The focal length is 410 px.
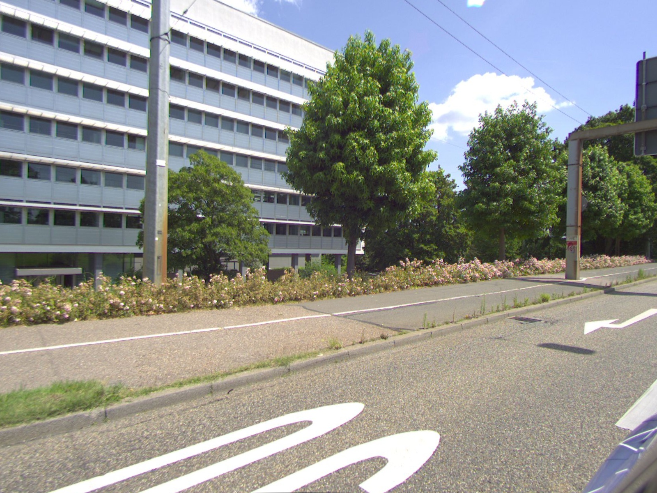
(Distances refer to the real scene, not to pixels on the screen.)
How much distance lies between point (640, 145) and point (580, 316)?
35.4 feet

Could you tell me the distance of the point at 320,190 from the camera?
38.2ft

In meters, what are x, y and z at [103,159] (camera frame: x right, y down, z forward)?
(-19.10, -7.12, 33.48)

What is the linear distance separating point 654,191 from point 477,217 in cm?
2955

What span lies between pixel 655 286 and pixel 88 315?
62.2 ft

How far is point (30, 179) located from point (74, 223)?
14.2 ft

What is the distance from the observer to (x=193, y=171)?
2355 centimetres

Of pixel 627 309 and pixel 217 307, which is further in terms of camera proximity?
pixel 627 309

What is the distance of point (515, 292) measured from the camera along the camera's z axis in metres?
12.0

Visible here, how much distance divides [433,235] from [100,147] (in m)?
31.6

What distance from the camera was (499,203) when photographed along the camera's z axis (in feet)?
62.1

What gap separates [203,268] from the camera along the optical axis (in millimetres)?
26098

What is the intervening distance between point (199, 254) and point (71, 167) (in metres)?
17.4

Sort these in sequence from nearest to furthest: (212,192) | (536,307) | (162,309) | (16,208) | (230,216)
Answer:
(162,309) < (536,307) < (212,192) < (230,216) < (16,208)

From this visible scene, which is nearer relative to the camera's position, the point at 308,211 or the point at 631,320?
the point at 631,320

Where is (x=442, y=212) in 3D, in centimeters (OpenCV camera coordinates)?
(1052, -306, 3845)

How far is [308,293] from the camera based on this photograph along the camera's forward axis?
9902 mm

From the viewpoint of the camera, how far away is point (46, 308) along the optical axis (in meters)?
6.43

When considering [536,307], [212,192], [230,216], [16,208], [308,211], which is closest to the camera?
[536,307]

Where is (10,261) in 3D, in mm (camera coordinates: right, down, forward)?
(-25036, 1129, 30662)

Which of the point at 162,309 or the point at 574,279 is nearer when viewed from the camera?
the point at 162,309

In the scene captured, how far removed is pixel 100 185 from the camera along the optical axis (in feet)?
109

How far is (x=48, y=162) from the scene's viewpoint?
101 ft
